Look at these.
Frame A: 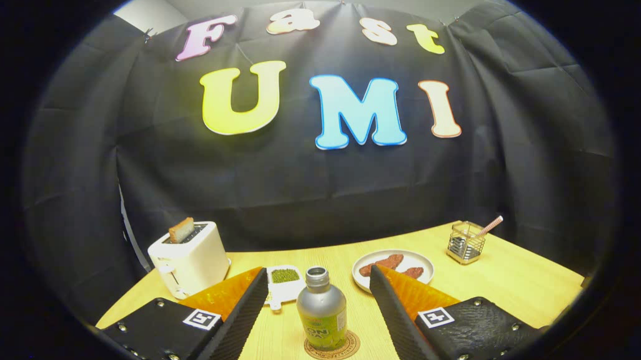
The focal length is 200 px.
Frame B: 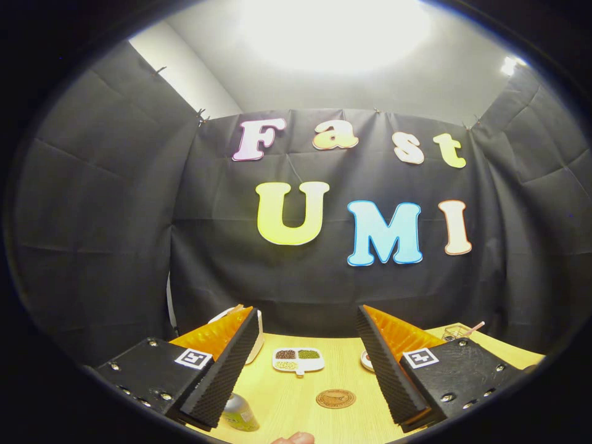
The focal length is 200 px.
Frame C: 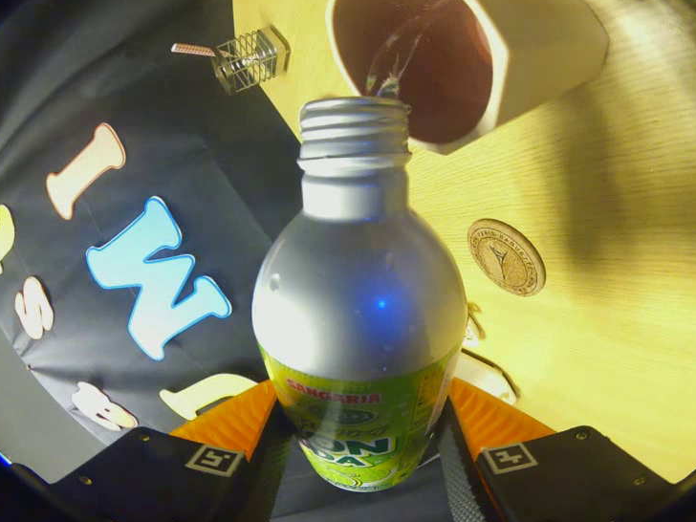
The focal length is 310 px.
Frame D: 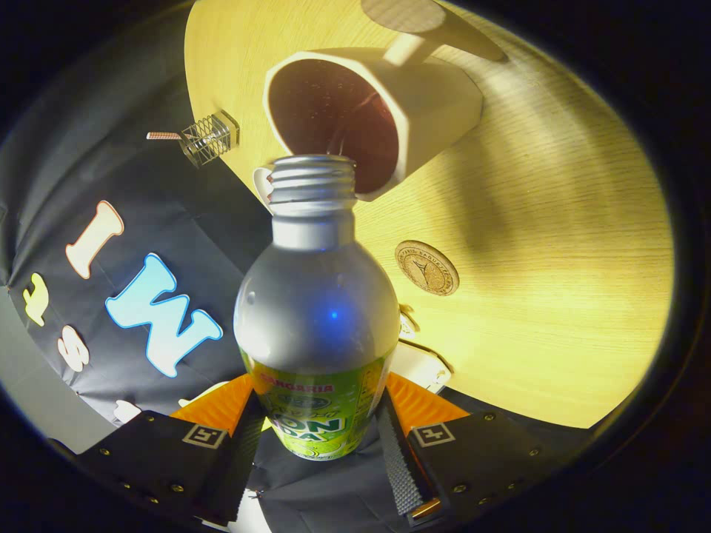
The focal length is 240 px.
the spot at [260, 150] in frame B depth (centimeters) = 98.6
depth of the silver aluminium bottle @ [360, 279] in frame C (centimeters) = 7.5
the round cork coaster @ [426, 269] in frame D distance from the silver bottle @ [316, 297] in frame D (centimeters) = 29.7
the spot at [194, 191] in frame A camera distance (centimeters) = 60.2
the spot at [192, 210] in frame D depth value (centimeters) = 56.7
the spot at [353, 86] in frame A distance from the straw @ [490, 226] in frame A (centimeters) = 66.3
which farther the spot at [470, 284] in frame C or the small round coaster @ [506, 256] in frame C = spot at [470, 284] in frame C
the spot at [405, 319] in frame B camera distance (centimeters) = 65.7
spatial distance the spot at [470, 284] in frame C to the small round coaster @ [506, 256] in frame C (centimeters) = 12.3
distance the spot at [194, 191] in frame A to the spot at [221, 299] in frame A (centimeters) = 64.0
